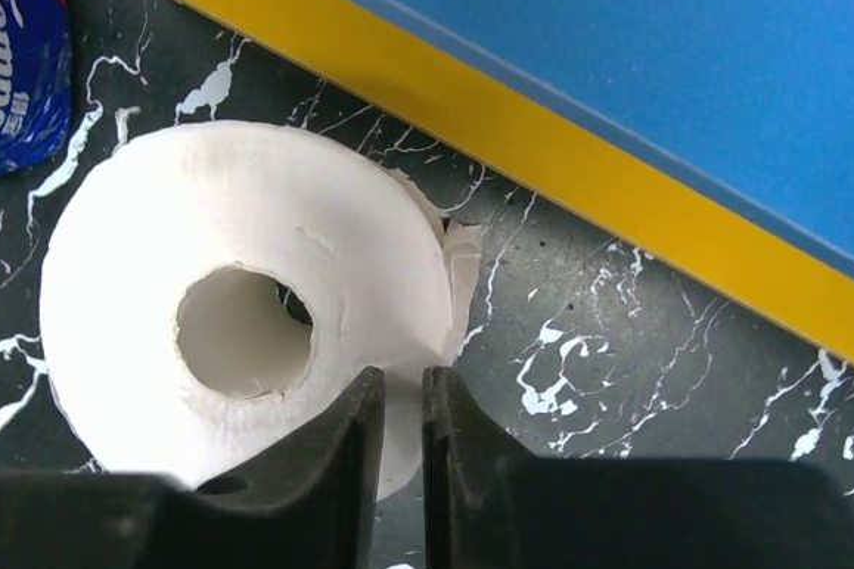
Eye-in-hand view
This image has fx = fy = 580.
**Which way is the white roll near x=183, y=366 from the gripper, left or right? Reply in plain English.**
To bring the tool in line with the white roll, nudge it left.

